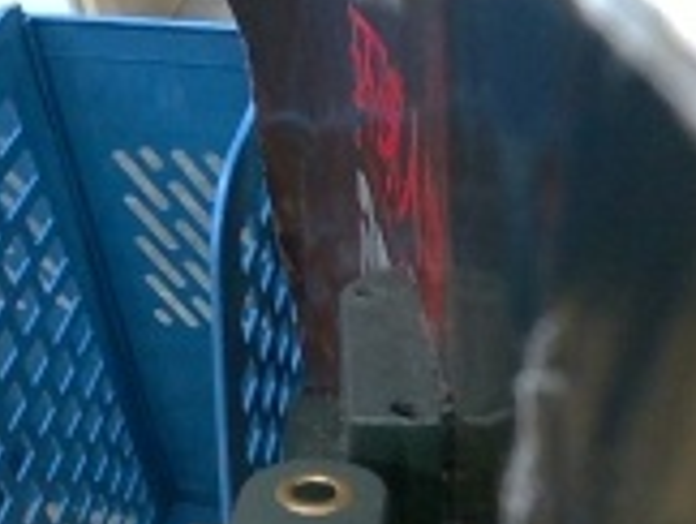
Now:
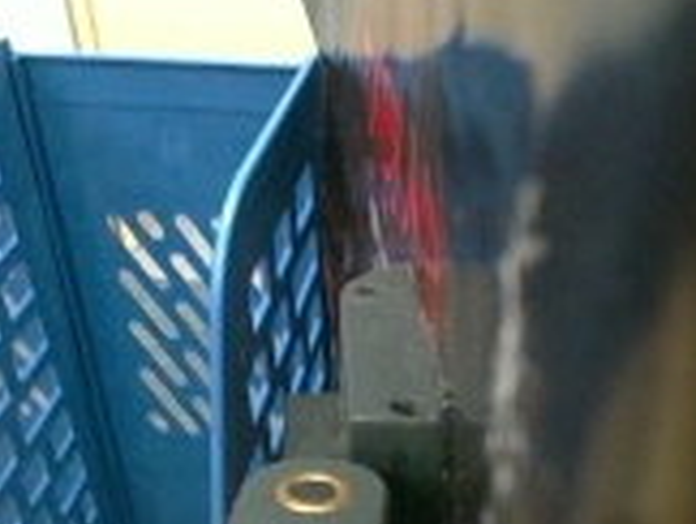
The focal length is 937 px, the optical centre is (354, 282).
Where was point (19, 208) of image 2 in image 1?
[37, 149]
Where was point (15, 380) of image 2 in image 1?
[43, 293]
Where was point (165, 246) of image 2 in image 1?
[164, 175]
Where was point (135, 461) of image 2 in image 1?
[144, 348]
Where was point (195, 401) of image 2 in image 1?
[195, 301]
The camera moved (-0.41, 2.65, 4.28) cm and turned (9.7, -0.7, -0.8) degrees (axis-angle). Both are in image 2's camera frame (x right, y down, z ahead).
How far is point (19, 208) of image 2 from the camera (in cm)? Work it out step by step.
In image 1: (37, 149)
Lens distortion: small
Without the rotation = (37, 149) rotated by (-9.7, 0.7, 0.8) degrees = (54, 304)
Parallax in y = 304 − 208 = 96 px
Pixels from centre = 304 − 282 = 22 px
Depth = (focal length × move down − pixels from centre × move ahead) ÷ parallax = (937 × 2.65 − 22 × 4.28) ÷ 96 = (2483.05 − 94.16) ÷ 96 = 2388.89 ÷ 96 = 24.9 cm
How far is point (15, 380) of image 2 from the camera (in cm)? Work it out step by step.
In image 1: (43, 293)
Lens distortion: small
Without the rotation = (43, 293) rotated by (-9.7, 0.7, 0.8) degrees = (50, 449)
Parallax in y = 449 − 380 = 69 px
Pixels from centre = 449 − 282 = 167 px
Depth = (focal length × move down − pixels from centre × move ahead) ÷ parallax = (937 × 2.65 − 167 × 4.28) ÷ 69 = (2483.05 − 714.76) ÷ 69 = 1768.29 ÷ 69 = 25.6 cm
